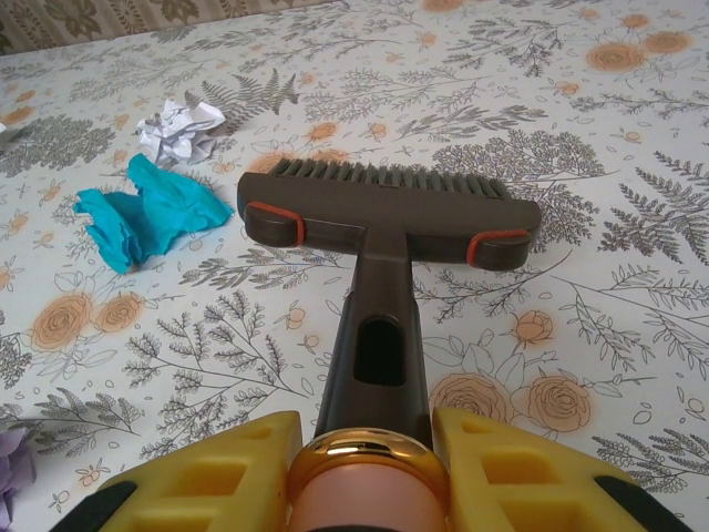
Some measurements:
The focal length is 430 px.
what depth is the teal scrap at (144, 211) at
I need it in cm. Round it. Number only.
31
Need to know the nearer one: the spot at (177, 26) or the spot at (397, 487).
spot at (397, 487)
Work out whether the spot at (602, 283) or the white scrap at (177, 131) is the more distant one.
white scrap at (177, 131)
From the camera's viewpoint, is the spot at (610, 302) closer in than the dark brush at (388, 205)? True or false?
False
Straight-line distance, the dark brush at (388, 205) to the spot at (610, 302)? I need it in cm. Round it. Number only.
13
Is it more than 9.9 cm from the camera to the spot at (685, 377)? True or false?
True
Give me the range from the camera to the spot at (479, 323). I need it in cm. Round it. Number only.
23
